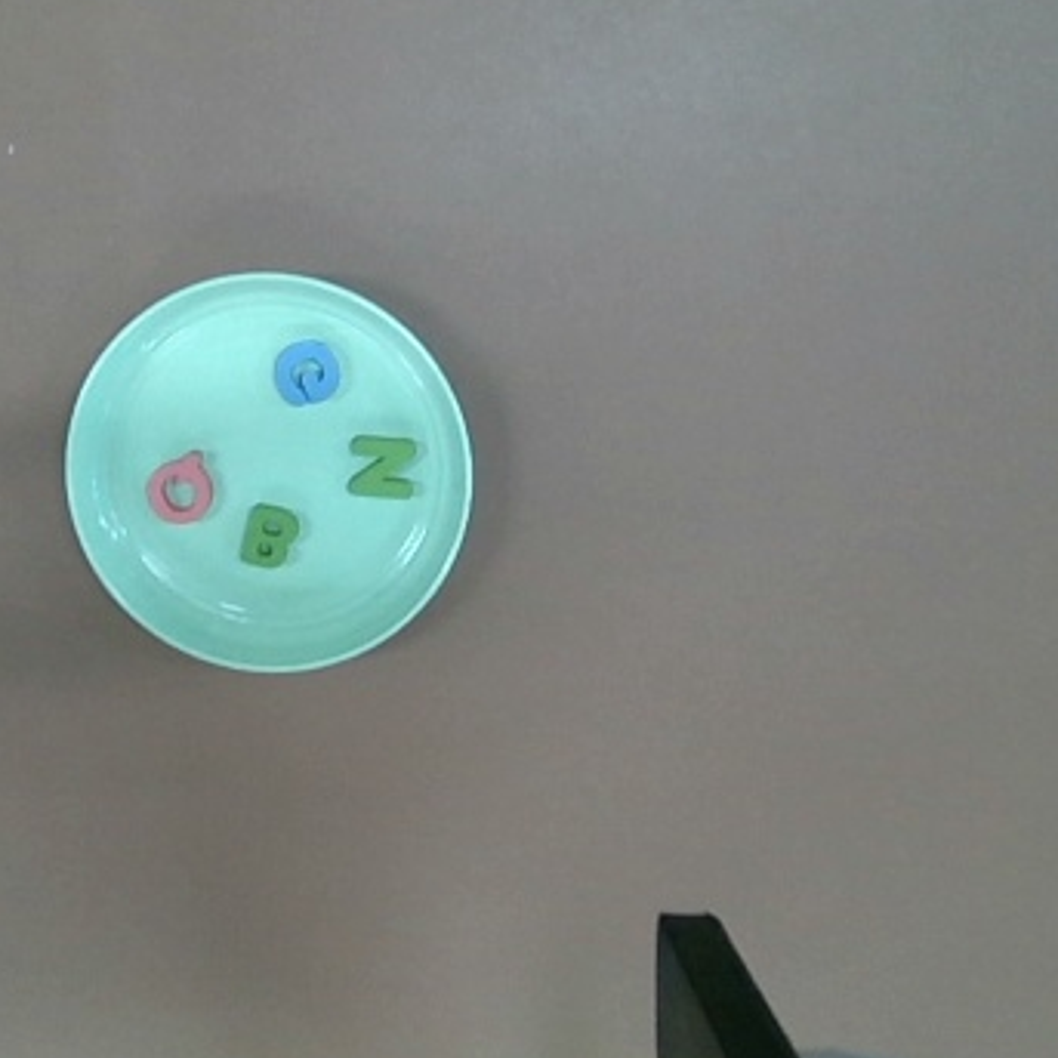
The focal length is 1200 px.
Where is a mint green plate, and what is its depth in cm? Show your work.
Position in the image: (269, 451)
Endpoints: (66, 473), (470, 473)
Span in the image = 470 − 66 = 404 px
Actual span ≈ 19.8 cm
Depth = focal length × actual span ÷ span in the image = 1200 × 19.8 ÷ 404 = 58.8 cm
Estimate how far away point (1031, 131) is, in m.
0.554
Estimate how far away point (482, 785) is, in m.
0.640
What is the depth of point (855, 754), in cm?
62.7
